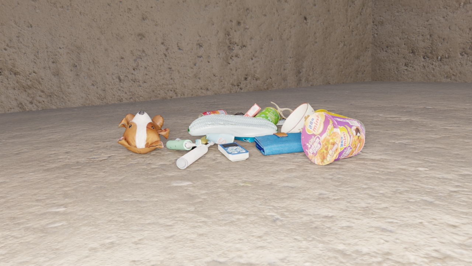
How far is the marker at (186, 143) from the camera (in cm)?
97.0
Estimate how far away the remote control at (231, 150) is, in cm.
82.8
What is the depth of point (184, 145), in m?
0.84
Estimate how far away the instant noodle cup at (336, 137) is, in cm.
72.9
